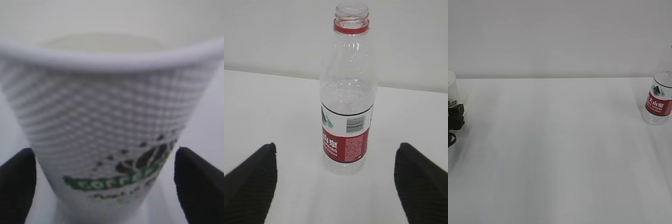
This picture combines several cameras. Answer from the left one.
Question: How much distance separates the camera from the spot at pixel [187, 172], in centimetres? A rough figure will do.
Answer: I'd say 10 cm.

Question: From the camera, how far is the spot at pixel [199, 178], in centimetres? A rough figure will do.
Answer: The spot at pixel [199, 178] sits about 9 cm away.

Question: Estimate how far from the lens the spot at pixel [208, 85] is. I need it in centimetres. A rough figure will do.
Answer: The spot at pixel [208, 85] sits about 25 cm away.

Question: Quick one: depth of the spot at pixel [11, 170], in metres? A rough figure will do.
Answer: The camera is 0.09 m from the spot at pixel [11, 170].

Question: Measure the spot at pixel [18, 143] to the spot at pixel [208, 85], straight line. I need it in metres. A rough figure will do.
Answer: 0.20 m

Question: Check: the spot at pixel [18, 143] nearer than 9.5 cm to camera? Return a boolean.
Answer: false

